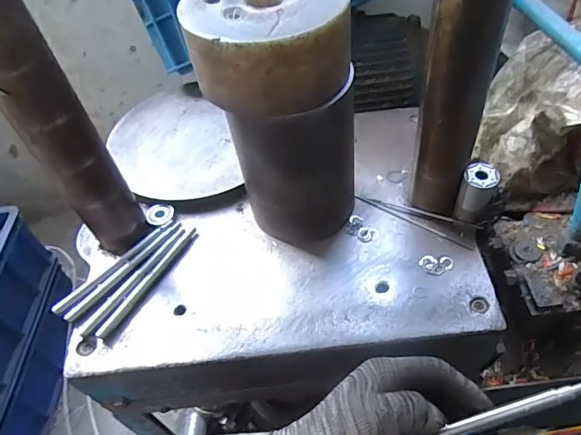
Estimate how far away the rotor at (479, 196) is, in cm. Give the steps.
Endpoints: (486, 163), (468, 223)
Physical span ≈ 7.3 cm
Span in pixels = sqrt((486 - 468)^2 + (223 - 163)^2) = 63 px
Focal length ≈ 450 px
Depth = focal length * physical span / span in pixels = 450 * 7.3 / 63 = 52.1 cm
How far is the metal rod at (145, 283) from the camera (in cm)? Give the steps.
Endpoints: (195, 229), (99, 338)
Physical span ≈ 16.7 cm
Span in pixels = sqrt((195 - 99)^2 + (338 - 229)^2) = 145 px
Depth = focal length * physical span / span in pixels = 450 * 16.7 / 145 = 51.8 cm
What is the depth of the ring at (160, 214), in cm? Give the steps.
Endpoints: (145, 215), (174, 215)
Physical span ≈ 3.7 cm
Span in pixels = 174 - 145 = 29 px
Depth = focal length * physical span / span in pixels = 450 * 3.7 / 29 = 57.4 cm
